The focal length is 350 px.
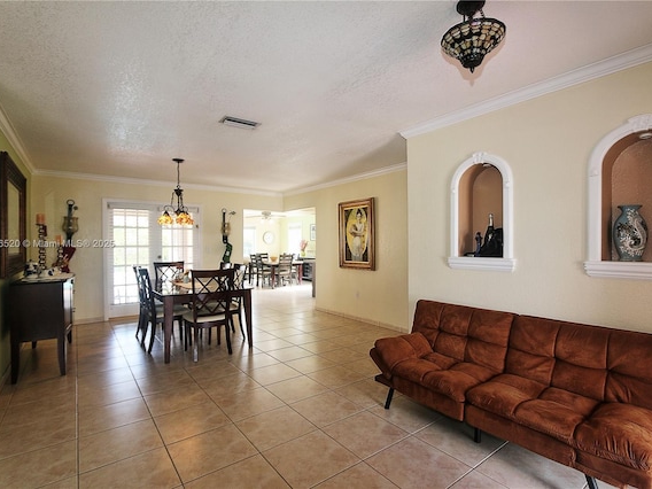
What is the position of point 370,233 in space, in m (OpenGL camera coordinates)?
(0.72, 0.18, -5.68)

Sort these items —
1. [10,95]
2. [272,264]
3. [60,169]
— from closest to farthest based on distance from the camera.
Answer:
[10,95]
[60,169]
[272,264]

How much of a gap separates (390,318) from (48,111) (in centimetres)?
470

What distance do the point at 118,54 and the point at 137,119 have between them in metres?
1.27

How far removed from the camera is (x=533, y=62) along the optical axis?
2.27m

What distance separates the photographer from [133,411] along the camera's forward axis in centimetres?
283

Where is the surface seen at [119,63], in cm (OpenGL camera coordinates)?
(-133, 117, -231)

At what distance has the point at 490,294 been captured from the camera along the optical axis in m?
2.90

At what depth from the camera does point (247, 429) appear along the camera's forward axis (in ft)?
8.27

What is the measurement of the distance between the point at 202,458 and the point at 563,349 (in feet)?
7.87

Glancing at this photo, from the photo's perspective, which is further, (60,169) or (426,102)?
(60,169)

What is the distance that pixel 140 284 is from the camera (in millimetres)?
4843

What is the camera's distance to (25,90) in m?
2.72

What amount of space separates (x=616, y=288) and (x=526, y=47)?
5.38 feet

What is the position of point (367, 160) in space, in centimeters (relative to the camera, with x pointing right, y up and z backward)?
(59, 117, -487)

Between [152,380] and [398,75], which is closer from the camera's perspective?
[398,75]

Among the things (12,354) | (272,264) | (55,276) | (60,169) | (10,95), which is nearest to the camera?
(10,95)

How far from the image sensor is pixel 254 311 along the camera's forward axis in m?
7.05

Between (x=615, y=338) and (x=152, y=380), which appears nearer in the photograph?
(x=615, y=338)

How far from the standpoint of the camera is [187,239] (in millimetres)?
6939

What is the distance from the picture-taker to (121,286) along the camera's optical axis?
20.7 feet

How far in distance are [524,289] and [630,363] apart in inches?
32.2

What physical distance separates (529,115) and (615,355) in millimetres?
1773
